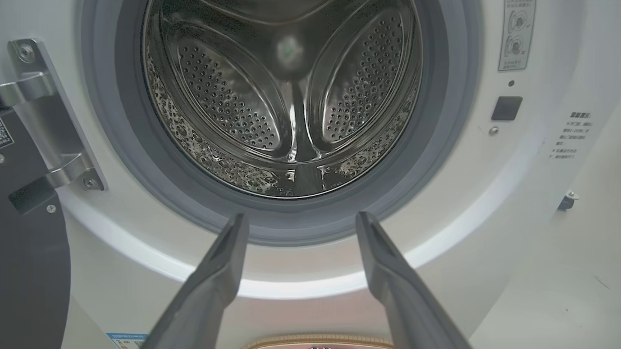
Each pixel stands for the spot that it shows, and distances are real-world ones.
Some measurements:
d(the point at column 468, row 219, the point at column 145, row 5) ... 0.376m
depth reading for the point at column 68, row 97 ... 0.222m
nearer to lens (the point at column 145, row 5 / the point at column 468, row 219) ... The point at column 145, row 5
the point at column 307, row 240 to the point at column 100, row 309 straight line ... 0.314m
